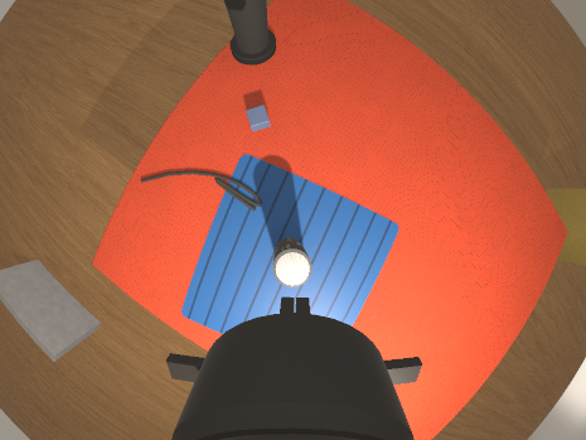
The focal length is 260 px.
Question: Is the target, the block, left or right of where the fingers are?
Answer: left

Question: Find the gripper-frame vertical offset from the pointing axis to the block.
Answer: up 170 millimetres

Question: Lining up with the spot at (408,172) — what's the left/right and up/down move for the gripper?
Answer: right 221 millimetres, then up 82 millimetres

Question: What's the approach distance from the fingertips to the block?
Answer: about 317 millimetres

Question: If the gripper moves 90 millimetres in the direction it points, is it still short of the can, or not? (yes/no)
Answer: yes

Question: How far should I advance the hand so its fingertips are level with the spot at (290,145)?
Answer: about 348 millimetres

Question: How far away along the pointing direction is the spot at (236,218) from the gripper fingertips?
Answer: about 322 millimetres

